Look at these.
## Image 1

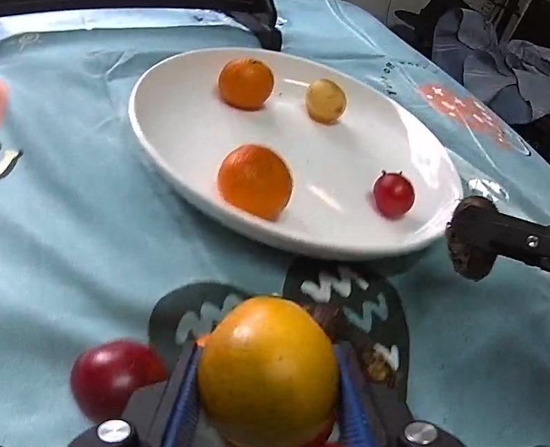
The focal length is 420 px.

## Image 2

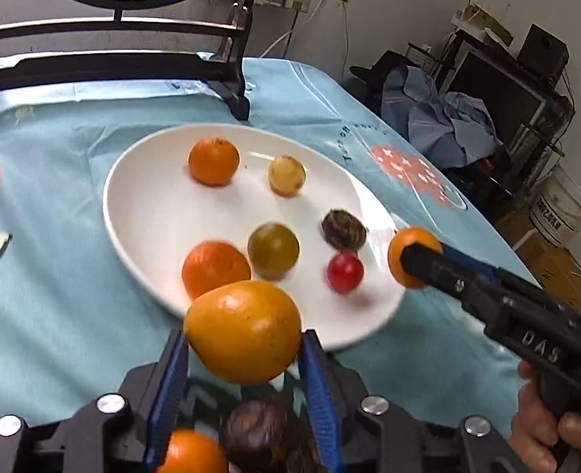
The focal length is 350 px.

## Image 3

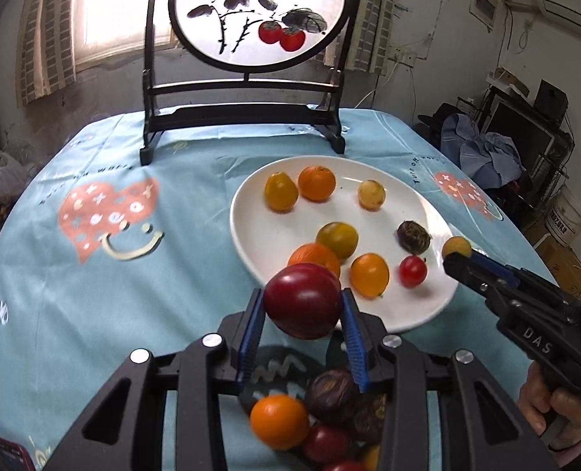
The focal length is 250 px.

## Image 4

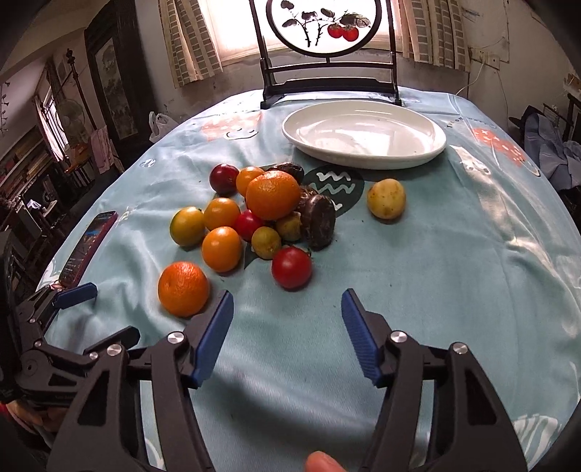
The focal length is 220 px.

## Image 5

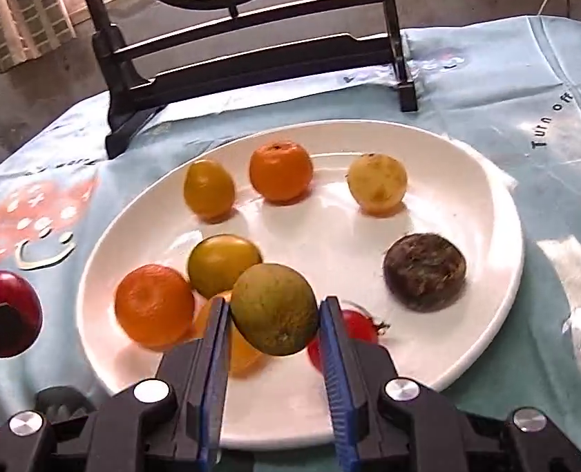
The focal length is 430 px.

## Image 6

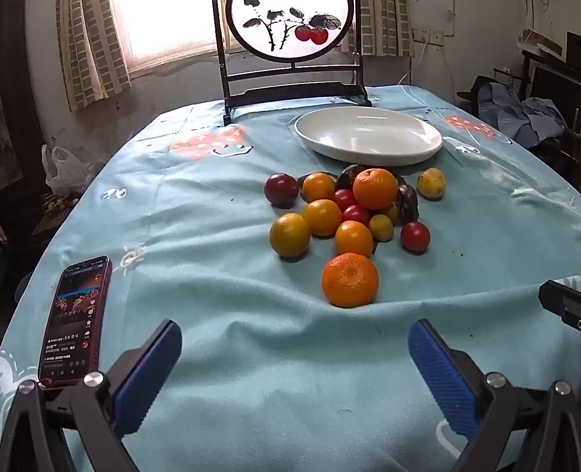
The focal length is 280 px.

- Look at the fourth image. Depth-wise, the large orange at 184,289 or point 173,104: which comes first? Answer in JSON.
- {"value": "large orange at 184,289"}
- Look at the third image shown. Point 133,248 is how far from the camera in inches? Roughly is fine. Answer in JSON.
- {"value_in": 9}
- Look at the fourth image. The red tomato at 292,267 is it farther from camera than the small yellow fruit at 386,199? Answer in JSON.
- {"value": false}
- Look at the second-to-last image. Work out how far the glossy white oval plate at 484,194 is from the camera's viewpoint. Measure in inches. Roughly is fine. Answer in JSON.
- {"value_in": 9}
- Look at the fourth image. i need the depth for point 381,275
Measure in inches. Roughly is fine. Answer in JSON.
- {"value_in": 6}
